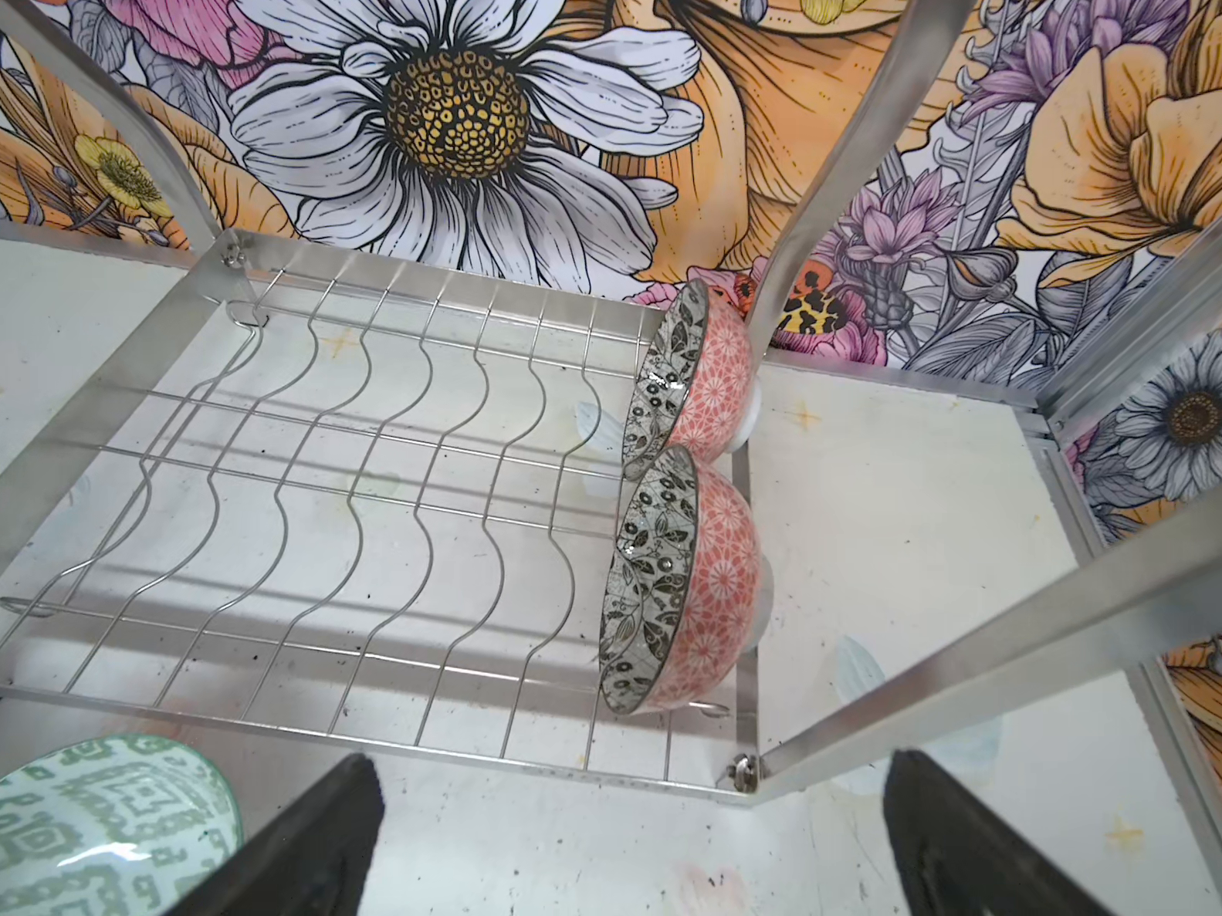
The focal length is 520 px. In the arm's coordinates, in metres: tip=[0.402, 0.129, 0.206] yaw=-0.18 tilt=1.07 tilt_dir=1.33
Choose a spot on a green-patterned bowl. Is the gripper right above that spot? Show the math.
Green-patterned bowl: at (94, 836)
Going straight down, the gripper lands at: (581, 834)
Offset right in the picture ≈ -0.206 m
Offset up in the picture ≈ -0.002 m
Picture right, in the arm's axes = (cos(yaw), sin(yaw)) = (cos(-0.18), sin(-0.18)) = (0.984, -0.179)
Picture up, in the arm's axes = (-sin(yaw), cos(yaw)) = (0.179, 0.984)
Move = offset right × picture right + offset up × picture up = -0.206 × (0.984, -0.179) + (-0.002) × (0.179, 0.984) = (-0.203, 0.035) m
New position = tip + move = (0.402, 0.129) + (-0.203, 0.035) = (0.199, 0.164) m
Length of the move = √((-0.203)² + 0.035²) = 0.206 m
Lined up (within 0.02 m)? 0.206 ≥ 0.02, so no
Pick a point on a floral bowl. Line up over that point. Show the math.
Floral bowl: at (691, 408)
Going straight down, the gripper lands at: (581, 834)
Offset right in the picture ≈ 0.042 m
Offset up in the picture ≈ 0.165 m
Picture right, in the arm's axes = (cos(yaw), sin(yaw)) = (cos(-0.18), sin(-0.18)) = (0.984, -0.179)
Picture up, in the arm's axes = (-sin(yaw), cos(yaw)) = (0.179, 0.984)
Move = offset right × picture right + offset up × picture up = 0.042 × (0.984, -0.179) + 0.165 × (0.179, 0.984) = (0.071, 0.155) m
New position = tip + move = (0.402, 0.129) + (0.071, 0.155) = (0.473, 0.284) m
Length of the move = √(0.071² + 0.155²) = 0.170 m
Lined up already (within 0.02 m)? 0.170 ≥ 0.02, so no
